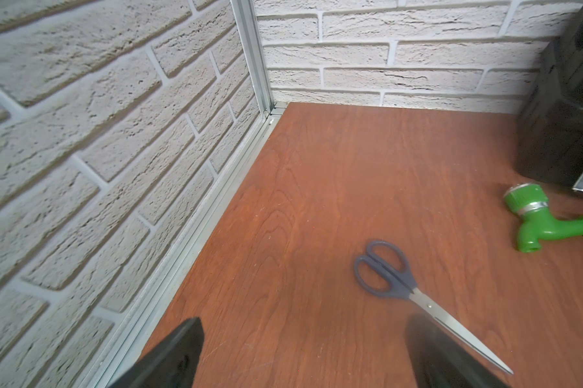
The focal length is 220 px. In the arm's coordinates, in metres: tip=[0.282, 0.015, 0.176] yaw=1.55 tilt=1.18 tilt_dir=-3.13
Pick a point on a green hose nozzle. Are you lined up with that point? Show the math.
Green hose nozzle: at (525, 197)
Where the gripper would land, going straight down: (321, 365)
Offset right in the picture ≈ 0.272 m
Offset up in the picture ≈ 0.160 m
Picture right, in the arm's axes = (cos(yaw), sin(yaw)) = (cos(1.55), sin(1.55)) = (0.021, 1.000)
Picture up, in the arm's axes = (-sin(yaw), cos(yaw)) = (-1.000, 0.021)
Move = offset right * picture right + offset up * picture up = 0.272 * (0.021, 1.000) + 0.160 * (-1.000, 0.021) = (-0.154, 0.275) m
New position = tip + move = (0.282, 0.015) + (-0.154, 0.275) = (0.128, 0.290) m
Distance to move = sqrt((-0.154)^2 + 0.275^2) = 0.315 m
Lined up (within 0.02 m)? 0.315 >= 0.02, so no
